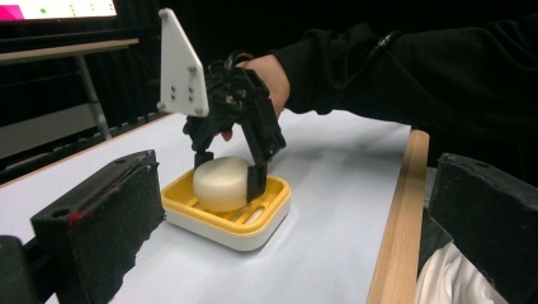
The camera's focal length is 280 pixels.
the round white soap bar width, estimated: 2.2 in.
